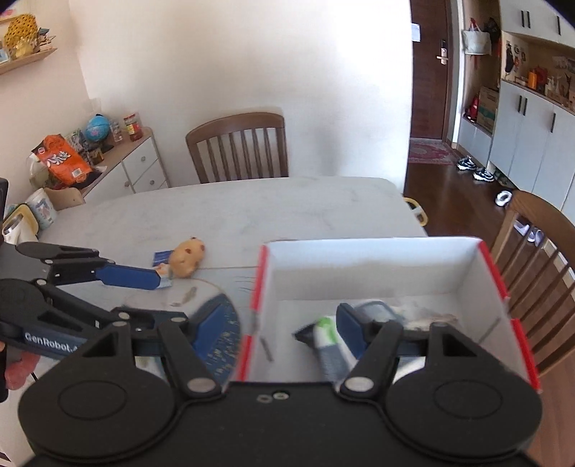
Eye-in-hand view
The z-distance from the camera to the spot at [301, 46] is 86.4cm.
The spot at [392, 29] has a depth from the camera of 75.9cm.
From the viewpoint of this photo, the spot at [421, 266] is 30.0cm away.
Relative to the camera, the spot at [298, 230] sits at a depth of 47.7cm.
